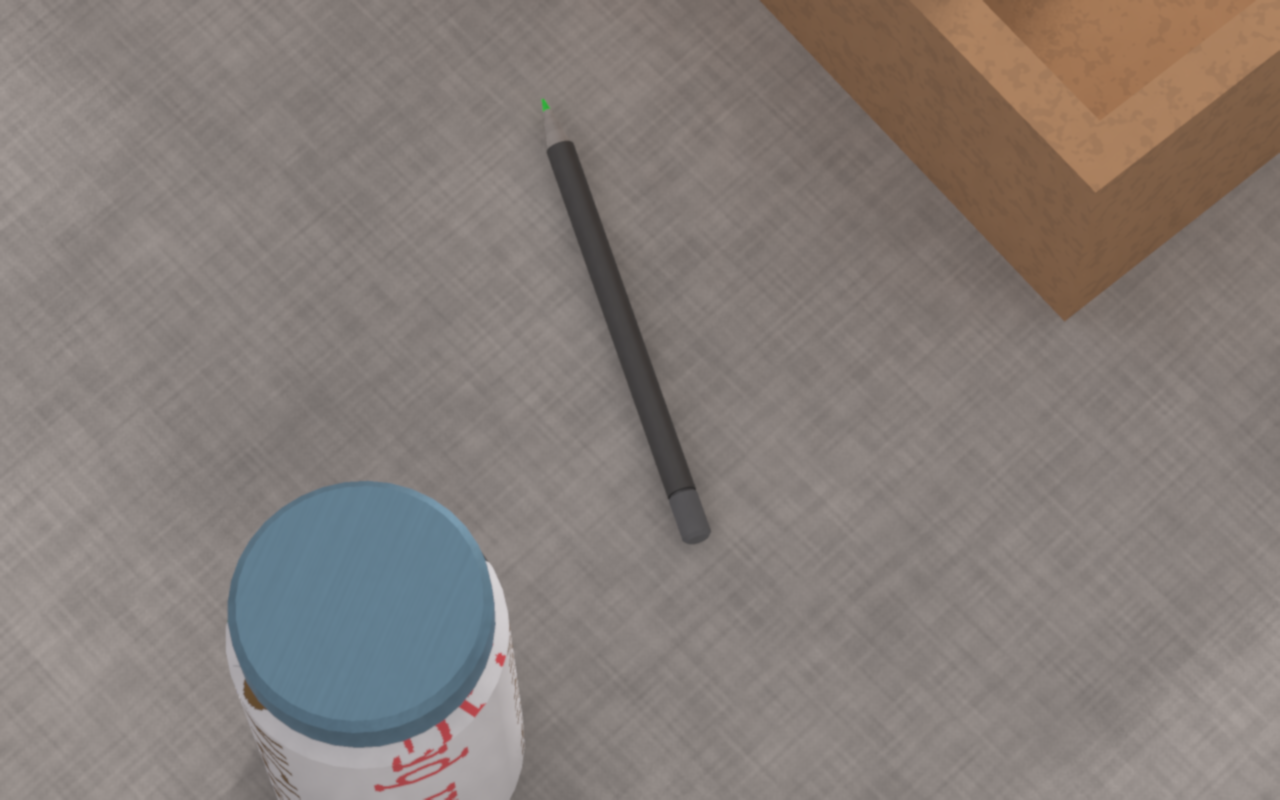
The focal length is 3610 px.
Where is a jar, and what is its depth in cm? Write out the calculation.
Position in the image: (374, 651)
Edge pixels: (226, 640), (511, 640)
Size in the image = 511 - 226 = 285 px
Actual size ≈ 6.2 cm
Depth = focal length * actual size / size in the image = 3610 * 6.2 / 285 = 78.5 cm
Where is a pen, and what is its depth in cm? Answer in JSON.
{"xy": [625, 333], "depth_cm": 90.0}
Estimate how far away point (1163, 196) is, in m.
0.881
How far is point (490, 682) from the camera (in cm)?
77.9
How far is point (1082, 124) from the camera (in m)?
0.845
